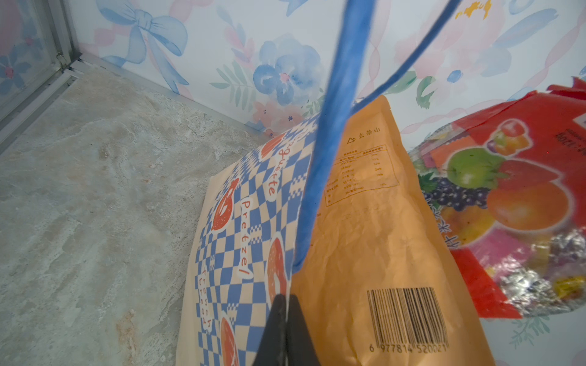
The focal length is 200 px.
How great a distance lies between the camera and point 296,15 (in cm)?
36.4

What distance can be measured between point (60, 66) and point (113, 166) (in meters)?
0.23

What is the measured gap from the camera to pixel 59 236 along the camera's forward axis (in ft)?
0.83

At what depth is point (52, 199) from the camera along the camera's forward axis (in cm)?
26.6

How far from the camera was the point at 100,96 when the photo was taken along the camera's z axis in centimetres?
36.3

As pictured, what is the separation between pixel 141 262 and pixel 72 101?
0.28 m

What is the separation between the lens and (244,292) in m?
0.15

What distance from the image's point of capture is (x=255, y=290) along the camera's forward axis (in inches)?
5.32

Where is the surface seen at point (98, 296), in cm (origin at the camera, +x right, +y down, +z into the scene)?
(-23.1, 12.5, 24.6)

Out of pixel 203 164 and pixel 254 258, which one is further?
pixel 203 164

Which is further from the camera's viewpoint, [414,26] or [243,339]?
[414,26]

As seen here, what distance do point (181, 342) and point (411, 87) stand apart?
61.8 cm

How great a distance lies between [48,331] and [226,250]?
219 mm

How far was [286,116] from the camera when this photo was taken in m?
0.53

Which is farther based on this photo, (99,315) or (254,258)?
(99,315)

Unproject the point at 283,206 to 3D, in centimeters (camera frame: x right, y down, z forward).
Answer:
(-0.4, 1.2, 12.7)

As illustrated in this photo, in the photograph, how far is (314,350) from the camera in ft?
0.21

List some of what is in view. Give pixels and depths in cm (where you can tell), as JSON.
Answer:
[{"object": "tan kraft pouch", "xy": [380, 240]}, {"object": "printed table", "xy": [360, 177]}, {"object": "red packet", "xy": [523, 196]}, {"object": "paper bag", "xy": [234, 227], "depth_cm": 18.4}]
